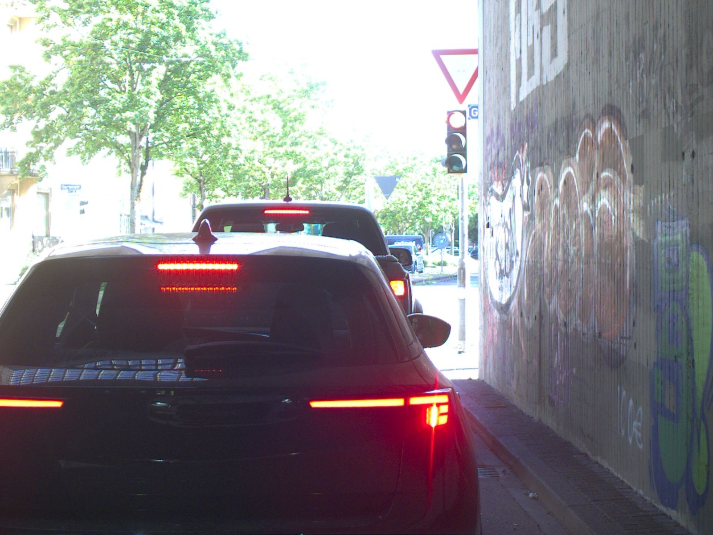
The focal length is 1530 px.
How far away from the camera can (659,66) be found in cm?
826

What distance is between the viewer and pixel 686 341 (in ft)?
25.3

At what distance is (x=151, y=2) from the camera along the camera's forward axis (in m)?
54.0

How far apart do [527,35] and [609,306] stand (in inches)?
168

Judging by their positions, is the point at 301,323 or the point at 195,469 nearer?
the point at 195,469

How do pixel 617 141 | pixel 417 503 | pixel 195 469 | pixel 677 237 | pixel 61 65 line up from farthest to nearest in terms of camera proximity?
pixel 61 65 > pixel 617 141 > pixel 677 237 > pixel 417 503 > pixel 195 469

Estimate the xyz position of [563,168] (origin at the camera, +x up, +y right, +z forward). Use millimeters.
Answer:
(739, 1556, 11468)

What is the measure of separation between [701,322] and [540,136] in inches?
214

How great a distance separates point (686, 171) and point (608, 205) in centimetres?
208

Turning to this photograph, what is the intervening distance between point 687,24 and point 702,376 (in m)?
1.75

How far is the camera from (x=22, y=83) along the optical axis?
55700mm

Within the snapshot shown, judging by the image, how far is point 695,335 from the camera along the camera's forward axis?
7.53m

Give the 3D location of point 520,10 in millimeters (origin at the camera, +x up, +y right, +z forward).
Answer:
(2294, 1471, 13711)

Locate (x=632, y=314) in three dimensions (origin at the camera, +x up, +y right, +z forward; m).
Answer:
(-0.28, 1.62, 8.98)

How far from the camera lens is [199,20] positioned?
5542cm

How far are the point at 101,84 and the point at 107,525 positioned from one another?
168 feet

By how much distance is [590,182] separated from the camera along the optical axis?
34.2 feet

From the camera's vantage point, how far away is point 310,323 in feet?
15.6

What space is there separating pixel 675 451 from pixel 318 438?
4.00m

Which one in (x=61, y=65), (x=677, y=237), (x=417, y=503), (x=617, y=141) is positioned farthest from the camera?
(x=61, y=65)

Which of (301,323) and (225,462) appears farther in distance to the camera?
(301,323)

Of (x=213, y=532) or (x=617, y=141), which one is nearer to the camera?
(x=213, y=532)

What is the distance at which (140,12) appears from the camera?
181 feet
